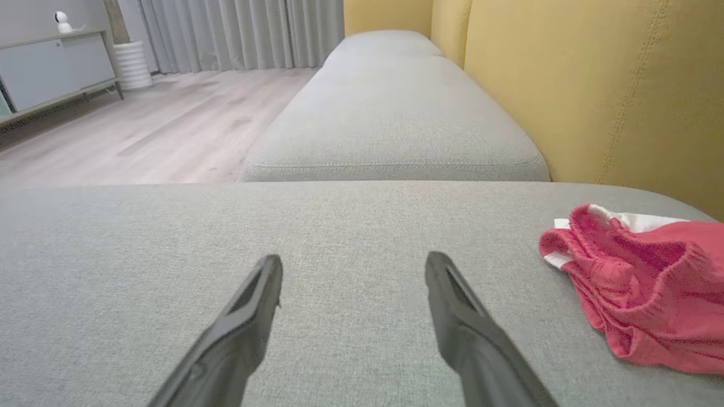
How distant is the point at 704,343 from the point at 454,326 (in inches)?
8.84

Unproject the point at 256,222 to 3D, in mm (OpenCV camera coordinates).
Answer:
(-108, 19, 357)

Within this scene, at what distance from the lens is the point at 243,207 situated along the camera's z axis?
392mm

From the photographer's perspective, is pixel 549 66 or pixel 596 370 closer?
pixel 596 370

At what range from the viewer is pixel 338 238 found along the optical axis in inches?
12.83

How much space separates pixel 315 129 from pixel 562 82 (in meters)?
0.444

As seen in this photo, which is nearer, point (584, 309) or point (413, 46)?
point (584, 309)

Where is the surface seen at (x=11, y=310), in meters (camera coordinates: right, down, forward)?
(-0.278, 0.084, 0.256)

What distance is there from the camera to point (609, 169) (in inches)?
21.46

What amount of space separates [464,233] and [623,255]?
0.400ft

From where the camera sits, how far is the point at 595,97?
1.794 feet

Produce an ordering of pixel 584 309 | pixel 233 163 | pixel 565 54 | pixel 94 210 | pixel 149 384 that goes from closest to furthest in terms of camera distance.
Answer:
pixel 149 384
pixel 584 309
pixel 94 210
pixel 565 54
pixel 233 163

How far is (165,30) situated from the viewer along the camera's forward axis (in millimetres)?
3566

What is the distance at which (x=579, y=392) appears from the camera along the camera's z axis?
7.76 inches

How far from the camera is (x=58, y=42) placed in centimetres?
215.1

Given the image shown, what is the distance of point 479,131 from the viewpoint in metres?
0.668

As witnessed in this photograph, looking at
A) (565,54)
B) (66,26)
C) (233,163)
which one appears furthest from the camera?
(66,26)

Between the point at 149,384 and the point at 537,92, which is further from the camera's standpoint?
the point at 537,92

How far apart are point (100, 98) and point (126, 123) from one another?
3.358ft

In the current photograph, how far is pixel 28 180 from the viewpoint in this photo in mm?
1455

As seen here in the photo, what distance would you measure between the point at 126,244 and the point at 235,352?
324 mm

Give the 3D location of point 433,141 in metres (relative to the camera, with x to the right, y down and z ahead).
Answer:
(0.125, -0.107, 0.638)

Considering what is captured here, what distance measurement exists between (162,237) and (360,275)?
20.3 centimetres
